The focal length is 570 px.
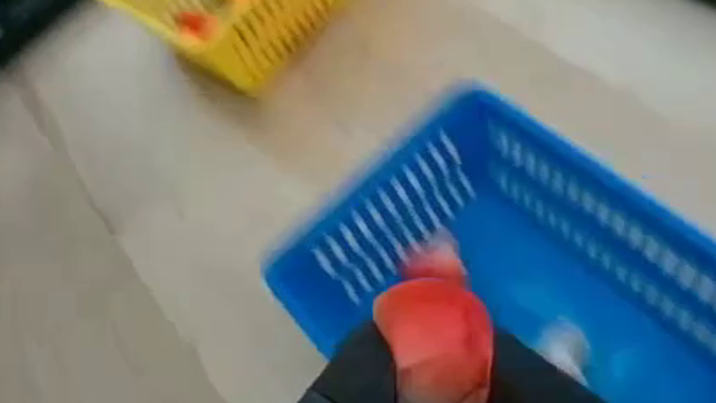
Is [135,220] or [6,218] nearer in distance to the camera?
[135,220]

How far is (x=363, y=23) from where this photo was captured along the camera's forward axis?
1.140ft

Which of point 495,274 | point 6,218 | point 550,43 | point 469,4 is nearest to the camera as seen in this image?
point 495,274

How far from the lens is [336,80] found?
1.089 ft

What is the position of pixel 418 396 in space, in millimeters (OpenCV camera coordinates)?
(9, 29, 83)

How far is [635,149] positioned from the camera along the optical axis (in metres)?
0.253

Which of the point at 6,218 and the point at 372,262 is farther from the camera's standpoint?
the point at 6,218

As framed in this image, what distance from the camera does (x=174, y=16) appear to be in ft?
1.261

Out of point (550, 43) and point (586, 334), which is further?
point (550, 43)

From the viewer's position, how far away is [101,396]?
280 mm

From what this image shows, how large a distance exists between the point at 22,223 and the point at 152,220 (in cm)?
9.5

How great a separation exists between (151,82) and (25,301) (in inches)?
6.05

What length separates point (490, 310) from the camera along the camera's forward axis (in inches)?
9.28

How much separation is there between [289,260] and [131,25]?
0.282 meters

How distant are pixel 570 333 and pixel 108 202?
10.42 inches

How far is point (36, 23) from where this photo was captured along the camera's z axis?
0.446 metres

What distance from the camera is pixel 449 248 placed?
0.250m

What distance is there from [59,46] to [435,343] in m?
0.438

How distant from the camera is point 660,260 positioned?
0.191 metres

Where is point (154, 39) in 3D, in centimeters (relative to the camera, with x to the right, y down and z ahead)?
(-13.7, -10.8, 40.4)

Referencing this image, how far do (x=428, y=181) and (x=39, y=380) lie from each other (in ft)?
0.736

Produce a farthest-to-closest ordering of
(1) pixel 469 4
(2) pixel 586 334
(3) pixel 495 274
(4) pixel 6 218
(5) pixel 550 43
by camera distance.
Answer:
(4) pixel 6 218 → (1) pixel 469 4 → (5) pixel 550 43 → (3) pixel 495 274 → (2) pixel 586 334

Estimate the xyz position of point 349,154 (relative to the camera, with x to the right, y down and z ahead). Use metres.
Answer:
(-0.004, -0.024, 0.303)
